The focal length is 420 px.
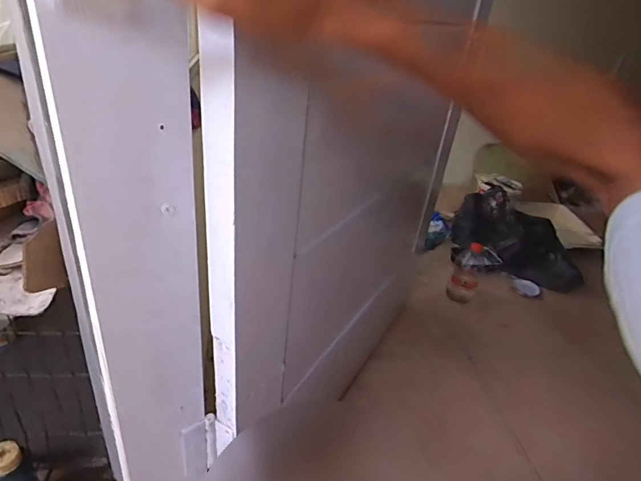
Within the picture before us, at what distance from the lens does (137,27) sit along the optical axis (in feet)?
1.015

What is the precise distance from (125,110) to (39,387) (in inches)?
22.55

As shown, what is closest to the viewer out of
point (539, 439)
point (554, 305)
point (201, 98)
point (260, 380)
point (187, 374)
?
point (201, 98)

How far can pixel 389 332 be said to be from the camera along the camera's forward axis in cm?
119.1

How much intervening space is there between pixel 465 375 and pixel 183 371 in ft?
2.585

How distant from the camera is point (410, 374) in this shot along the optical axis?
1.073 metres

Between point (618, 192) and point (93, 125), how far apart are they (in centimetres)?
38.0

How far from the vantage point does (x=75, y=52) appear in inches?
11.56

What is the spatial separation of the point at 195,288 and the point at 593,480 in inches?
38.20

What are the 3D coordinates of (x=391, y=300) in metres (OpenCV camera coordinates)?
(0.215, 0.182, 1.287)

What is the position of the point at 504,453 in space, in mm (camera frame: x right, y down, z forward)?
(390, 453, 901)

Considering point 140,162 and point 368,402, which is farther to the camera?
point 368,402

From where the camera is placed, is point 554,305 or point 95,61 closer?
point 95,61

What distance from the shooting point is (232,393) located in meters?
0.522

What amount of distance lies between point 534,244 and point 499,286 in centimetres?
27.1

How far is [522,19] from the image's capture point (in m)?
1.115

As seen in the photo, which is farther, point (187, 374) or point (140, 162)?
point (187, 374)

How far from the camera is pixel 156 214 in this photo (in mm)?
394

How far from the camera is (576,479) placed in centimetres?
89.9

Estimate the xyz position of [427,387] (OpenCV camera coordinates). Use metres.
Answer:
(0.263, 0.359, 1.038)

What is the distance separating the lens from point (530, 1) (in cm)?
105.1

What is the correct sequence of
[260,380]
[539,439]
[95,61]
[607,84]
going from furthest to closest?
[539,439] → [260,380] → [95,61] → [607,84]
